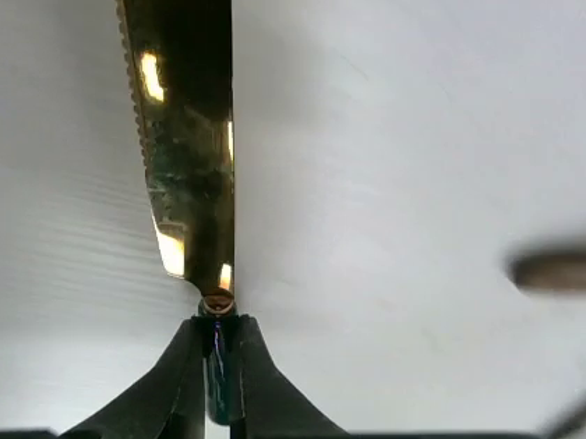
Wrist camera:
The camera sees the spot at [274, 237] at a depth of 141 millimeters.
Of the spot at [91, 145] and the spot at [295, 250], the more distant from the viewpoint is the spot at [295, 250].
In this image, the depth of the spot at [158, 116] is roughly 104 millimeters.
The vector from the spot at [158, 116] to the spot at [265, 137] has a length of 24 millimeters.
